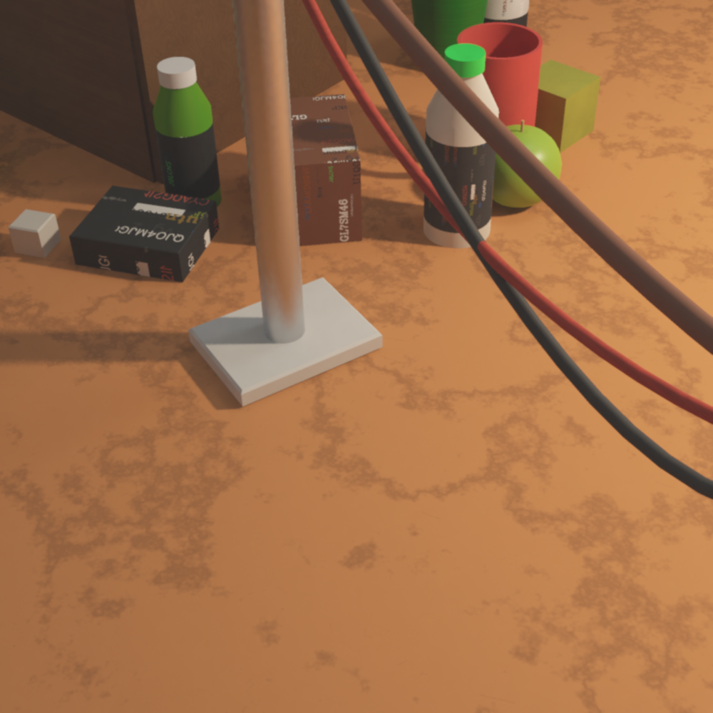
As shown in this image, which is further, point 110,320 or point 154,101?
point 154,101

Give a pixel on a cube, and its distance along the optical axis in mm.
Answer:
(34, 233), 878 mm

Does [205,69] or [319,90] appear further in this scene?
[319,90]

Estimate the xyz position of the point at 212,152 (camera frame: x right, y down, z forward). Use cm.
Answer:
(-12.0, -17.1, 91.6)

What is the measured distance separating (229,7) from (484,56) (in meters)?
0.264

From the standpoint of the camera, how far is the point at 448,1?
1060 mm

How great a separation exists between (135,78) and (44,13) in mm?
114

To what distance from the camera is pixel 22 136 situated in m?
1.048

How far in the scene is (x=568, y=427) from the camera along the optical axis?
735mm

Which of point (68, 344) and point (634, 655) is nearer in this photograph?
point (634, 655)

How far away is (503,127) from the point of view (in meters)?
0.473

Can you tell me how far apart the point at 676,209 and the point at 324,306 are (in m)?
0.330

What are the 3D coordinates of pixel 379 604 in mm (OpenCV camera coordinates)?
(13, 143, 629)

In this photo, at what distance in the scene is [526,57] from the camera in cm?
90.8

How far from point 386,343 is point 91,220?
26.8cm

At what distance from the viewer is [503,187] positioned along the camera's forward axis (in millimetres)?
903

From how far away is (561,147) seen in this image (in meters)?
1.002

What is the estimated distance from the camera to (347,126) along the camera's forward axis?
2.931 ft
